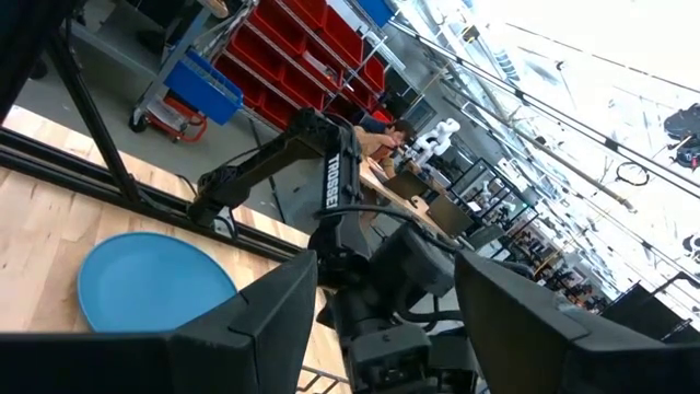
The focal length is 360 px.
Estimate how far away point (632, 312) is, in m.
3.41
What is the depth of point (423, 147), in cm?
370.6
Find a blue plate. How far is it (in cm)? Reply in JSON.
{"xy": [151, 280], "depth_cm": 57.3}
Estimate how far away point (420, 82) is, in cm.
544.1
